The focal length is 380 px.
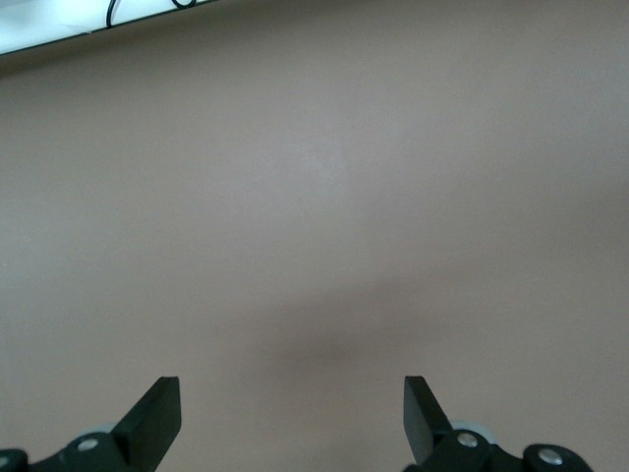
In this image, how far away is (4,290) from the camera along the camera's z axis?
0.614m

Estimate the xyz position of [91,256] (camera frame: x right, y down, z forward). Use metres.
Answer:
(-0.361, 0.025, 0.604)

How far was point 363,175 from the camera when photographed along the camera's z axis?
1.897 ft

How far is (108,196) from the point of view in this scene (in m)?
0.596

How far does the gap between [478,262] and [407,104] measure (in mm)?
261

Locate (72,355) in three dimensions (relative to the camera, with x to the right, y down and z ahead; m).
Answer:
(-0.401, 0.188, 0.617)

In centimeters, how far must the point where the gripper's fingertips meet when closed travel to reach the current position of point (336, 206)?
43.6

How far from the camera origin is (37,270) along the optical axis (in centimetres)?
61.0

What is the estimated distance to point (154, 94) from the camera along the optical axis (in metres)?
0.582

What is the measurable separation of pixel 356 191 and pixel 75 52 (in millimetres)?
483

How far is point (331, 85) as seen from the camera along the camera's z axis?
0.570 metres

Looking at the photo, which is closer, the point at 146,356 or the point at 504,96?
the point at 504,96

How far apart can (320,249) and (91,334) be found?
39.8cm

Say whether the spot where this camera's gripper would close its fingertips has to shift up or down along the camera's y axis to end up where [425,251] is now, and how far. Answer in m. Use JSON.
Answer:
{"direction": "up", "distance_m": 0.045}

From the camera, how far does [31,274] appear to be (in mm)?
610

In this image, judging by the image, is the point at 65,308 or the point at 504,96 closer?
the point at 504,96

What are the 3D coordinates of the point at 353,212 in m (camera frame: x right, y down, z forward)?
(0.054, -0.042, 0.583)

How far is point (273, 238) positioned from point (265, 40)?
29.8 cm

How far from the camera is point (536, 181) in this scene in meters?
0.568

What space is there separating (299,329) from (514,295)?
33.6 centimetres

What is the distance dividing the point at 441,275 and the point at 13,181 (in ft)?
2.267

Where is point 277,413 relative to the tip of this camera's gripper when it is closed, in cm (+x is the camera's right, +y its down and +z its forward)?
(-5.4, 21.6, 44.6)

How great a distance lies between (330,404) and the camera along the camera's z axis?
605 mm

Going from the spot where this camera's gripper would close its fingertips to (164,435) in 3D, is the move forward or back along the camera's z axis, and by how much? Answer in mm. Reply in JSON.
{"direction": "back", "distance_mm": 28}
